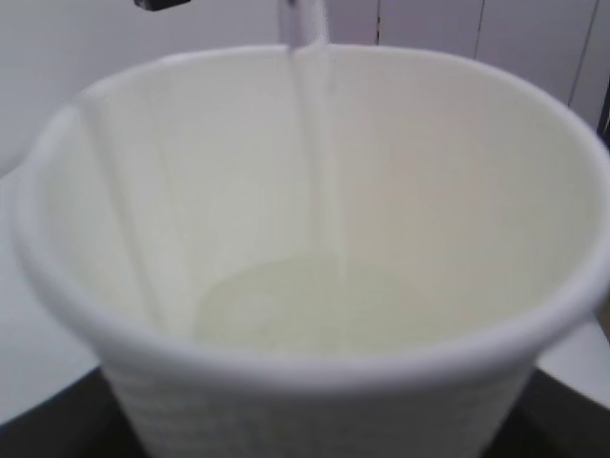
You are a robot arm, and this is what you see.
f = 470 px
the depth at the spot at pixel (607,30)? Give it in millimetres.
2099

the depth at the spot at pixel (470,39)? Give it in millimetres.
2088

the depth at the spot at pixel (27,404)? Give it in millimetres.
283

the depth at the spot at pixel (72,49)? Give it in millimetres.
624

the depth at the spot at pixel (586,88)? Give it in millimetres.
2243

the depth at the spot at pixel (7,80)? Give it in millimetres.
560

